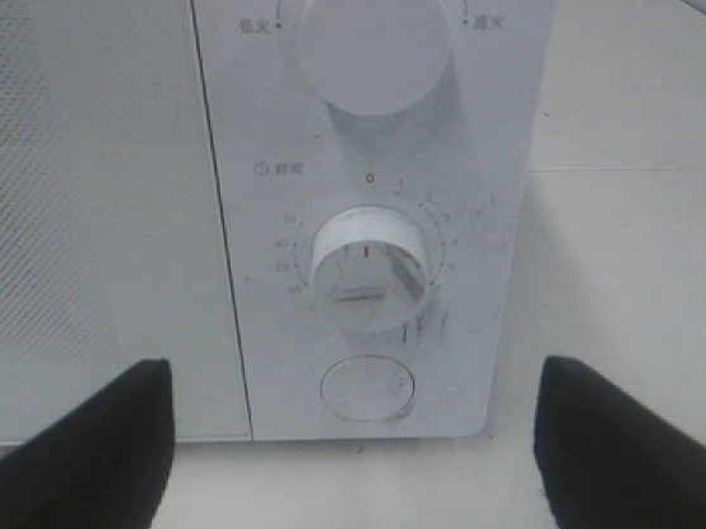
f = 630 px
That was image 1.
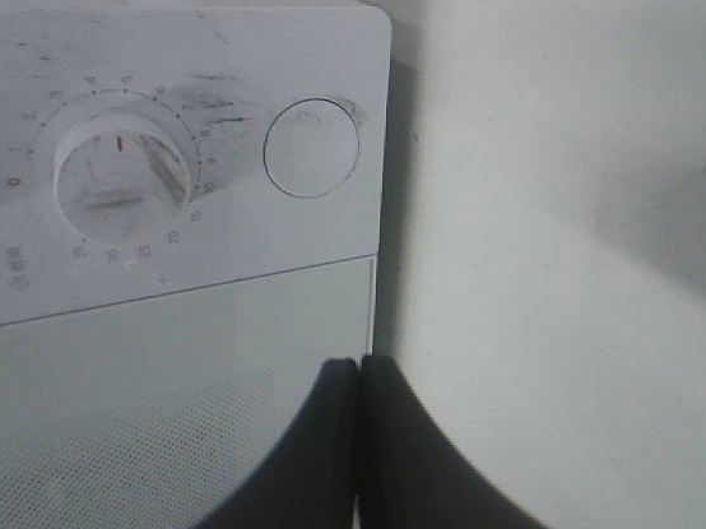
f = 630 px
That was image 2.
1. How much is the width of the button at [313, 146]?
About 3.5cm.
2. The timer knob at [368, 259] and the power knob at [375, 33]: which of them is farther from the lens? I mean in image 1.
The timer knob.
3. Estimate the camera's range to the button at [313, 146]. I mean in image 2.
About 22.1cm.
